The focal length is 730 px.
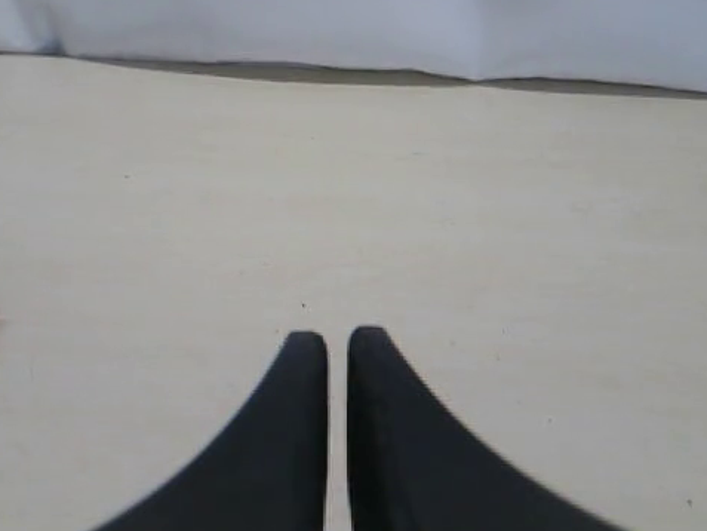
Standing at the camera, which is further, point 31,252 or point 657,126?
point 657,126

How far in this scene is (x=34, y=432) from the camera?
1.098 feet

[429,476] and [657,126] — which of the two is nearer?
[429,476]

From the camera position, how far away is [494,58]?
2.148ft

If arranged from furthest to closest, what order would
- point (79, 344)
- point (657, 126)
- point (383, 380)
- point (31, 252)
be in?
1. point (657, 126)
2. point (31, 252)
3. point (79, 344)
4. point (383, 380)

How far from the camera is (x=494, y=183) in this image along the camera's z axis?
54.3 centimetres

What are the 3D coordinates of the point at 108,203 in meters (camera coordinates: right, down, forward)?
(-0.168, -0.042, 0.493)

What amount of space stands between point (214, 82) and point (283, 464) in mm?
642

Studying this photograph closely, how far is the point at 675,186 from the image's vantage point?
55.0 cm

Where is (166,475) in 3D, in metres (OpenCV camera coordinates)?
(-0.081, 0.091, 0.323)

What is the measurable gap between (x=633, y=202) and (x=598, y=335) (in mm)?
157

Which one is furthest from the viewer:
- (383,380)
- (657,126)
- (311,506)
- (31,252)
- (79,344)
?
(657,126)

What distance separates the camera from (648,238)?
0.492m

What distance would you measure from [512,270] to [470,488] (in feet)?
1.292

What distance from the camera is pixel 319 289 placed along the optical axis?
43.0 centimetres

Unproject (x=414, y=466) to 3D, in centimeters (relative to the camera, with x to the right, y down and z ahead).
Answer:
(0.6, 2.0, 7.7)

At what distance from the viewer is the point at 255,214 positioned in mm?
492

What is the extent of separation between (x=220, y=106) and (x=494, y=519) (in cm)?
60.2

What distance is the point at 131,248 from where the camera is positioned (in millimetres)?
453

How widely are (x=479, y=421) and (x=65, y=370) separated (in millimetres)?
205

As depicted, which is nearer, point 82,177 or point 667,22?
point 82,177

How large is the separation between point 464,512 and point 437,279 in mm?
379

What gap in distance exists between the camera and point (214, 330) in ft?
1.300
